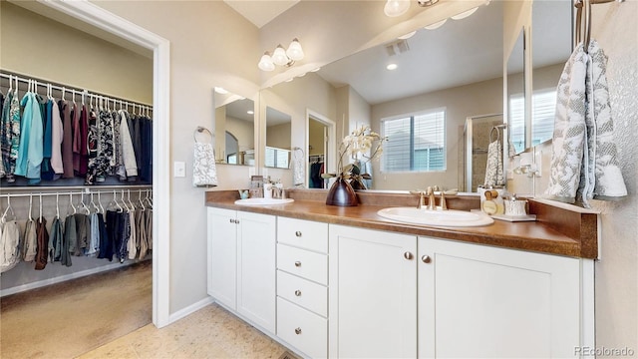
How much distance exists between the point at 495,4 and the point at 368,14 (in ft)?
2.53

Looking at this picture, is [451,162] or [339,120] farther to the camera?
[339,120]

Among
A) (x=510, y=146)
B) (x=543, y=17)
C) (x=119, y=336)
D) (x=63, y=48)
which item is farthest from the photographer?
(x=63, y=48)

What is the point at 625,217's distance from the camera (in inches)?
18.8

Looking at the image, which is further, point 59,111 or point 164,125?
point 59,111

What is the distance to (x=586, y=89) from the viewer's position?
48cm

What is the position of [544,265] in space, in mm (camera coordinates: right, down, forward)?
(665, 254, 649)

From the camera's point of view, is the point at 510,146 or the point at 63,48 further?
the point at 63,48

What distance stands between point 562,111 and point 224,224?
1803 mm

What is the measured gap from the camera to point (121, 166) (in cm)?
230

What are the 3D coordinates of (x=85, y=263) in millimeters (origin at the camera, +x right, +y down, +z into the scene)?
(-2510, 905, 2367)

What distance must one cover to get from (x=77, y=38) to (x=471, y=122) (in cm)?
369

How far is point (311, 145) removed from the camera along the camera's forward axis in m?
1.97

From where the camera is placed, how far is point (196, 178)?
170 centimetres

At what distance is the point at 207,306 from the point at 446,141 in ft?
7.10

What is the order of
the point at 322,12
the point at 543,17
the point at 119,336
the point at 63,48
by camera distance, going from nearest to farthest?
the point at 543,17 < the point at 119,336 < the point at 322,12 < the point at 63,48

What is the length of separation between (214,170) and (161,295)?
96 cm

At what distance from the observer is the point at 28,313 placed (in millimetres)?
1677

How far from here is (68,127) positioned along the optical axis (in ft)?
6.51

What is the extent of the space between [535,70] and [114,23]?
227 centimetres

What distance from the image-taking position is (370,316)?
0.99 m

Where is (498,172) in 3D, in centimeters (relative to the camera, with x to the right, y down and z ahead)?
(103, -4, 126)

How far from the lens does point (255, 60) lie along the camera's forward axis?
89.4 inches
